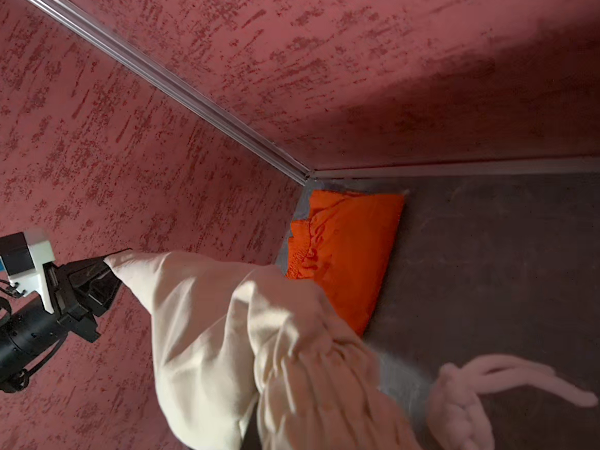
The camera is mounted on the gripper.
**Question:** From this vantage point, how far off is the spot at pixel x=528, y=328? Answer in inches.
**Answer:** 17.3 inches

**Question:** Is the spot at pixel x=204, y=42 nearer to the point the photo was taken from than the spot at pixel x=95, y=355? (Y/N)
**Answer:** Y

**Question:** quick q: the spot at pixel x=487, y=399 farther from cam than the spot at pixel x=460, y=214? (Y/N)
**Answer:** N

